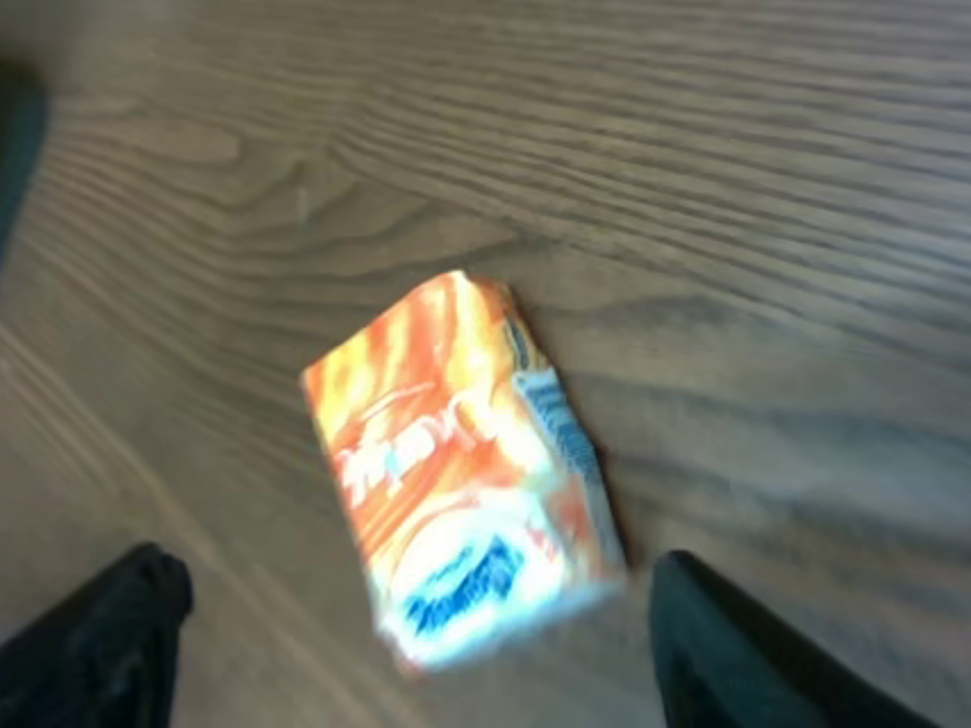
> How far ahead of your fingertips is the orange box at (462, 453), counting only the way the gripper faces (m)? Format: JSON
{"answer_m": 0.055}
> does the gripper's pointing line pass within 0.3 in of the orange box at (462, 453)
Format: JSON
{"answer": false}
